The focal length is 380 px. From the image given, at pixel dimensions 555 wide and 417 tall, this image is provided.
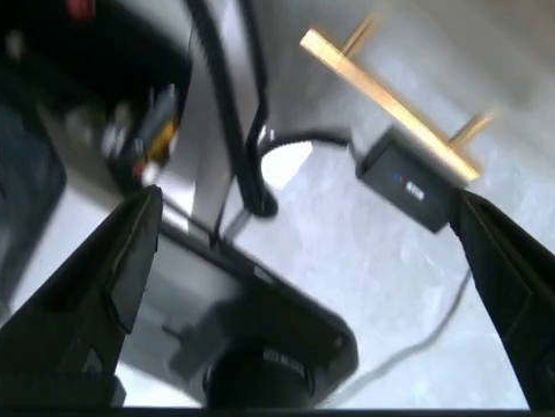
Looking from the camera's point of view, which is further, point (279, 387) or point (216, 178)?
point (216, 178)

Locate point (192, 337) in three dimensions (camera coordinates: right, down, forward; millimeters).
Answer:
(-73, 110, 321)

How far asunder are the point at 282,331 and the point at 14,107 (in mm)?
267

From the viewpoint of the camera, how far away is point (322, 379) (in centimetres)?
31.8

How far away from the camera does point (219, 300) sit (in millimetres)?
307

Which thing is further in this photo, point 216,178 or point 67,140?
point 216,178

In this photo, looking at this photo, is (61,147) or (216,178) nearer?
(61,147)

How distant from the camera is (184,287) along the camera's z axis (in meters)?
0.306

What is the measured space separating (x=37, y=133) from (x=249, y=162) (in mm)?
267

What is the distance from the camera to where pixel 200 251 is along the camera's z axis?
298 mm

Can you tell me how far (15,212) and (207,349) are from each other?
0.187 m

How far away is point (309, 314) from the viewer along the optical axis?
0.312m

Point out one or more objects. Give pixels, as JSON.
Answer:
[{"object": "brass bar handle", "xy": [391, 109]}]

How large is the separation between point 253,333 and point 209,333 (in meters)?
0.038

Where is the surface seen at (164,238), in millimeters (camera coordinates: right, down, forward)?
(-87, 23, 291)

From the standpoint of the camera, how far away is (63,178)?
272 millimetres

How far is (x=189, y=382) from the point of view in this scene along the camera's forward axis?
13.10 inches

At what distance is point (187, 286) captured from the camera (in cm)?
30.5
